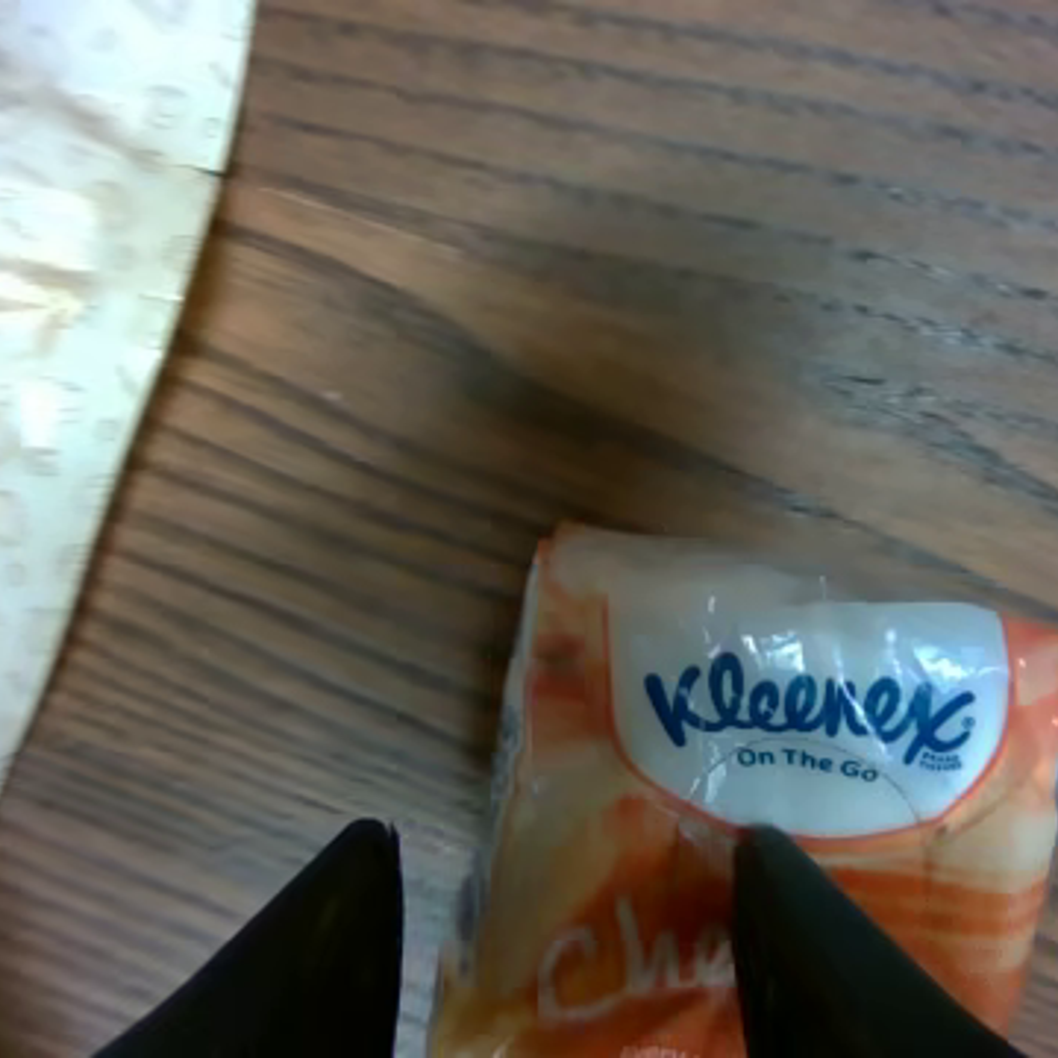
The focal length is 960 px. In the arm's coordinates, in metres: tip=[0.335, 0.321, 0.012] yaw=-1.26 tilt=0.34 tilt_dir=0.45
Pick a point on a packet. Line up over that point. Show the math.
Packet: at (733, 700)
Spot straight below the gripper: (574, 875)
Error right in the picture ≈ 0.015 m
Error up in the picture ≈ 0.019 m
Picture right, in the arm's axes = (cos(yaw), sin(yaw)) = (cos(-1.26), sin(-1.26)) = (0.306, -0.952)
Picture up, in the arm's axes = (-sin(yaw), cos(yaw)) = (0.952, 0.306)
Move = error right × picture right + error up × picture up = 0.015 × (0.306, -0.952) + 0.019 × (0.952, 0.306) = (0.023, -0.008) m
New position = tip + move = (0.335, 0.321) + (0.023, -0.008) = (0.358, 0.313) m
Length of the move = √(0.023² + (-0.008)²) = 0.024 m
Already lined up (within 0.02 m)? 0.024 ≥ 0.02, so no
